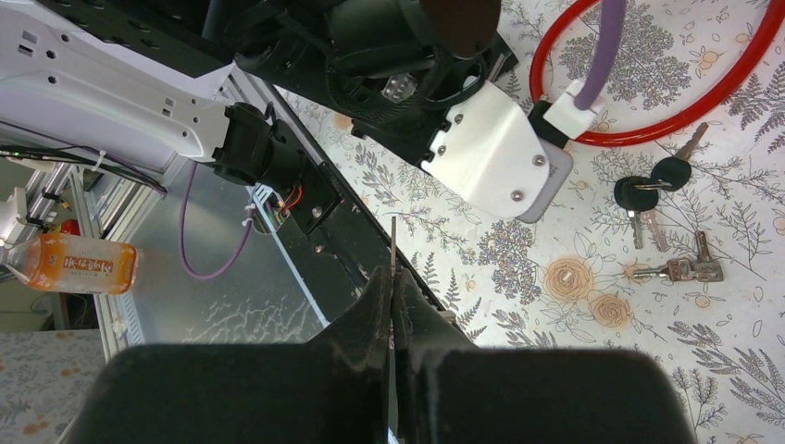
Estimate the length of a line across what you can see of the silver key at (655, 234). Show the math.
Actual size ≈ 3.5 cm
Edge pixels: (647, 211), (662, 250)
Apparent size = sqrt((662 - 647)^2 + (250 - 211)^2) = 42 px
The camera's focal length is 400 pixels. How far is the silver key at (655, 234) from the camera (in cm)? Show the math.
Distance from the camera = focal length * actual size / apparent size = 400 * 3.5 / 42 = 33.3 cm
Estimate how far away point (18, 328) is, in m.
2.205
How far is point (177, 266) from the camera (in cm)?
68.5
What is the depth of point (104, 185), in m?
0.922
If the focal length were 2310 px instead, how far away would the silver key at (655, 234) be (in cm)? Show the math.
Distance from the camera = focal length * actual size / apparent size = 2310 * 3.5 / 42 = 192.5 cm
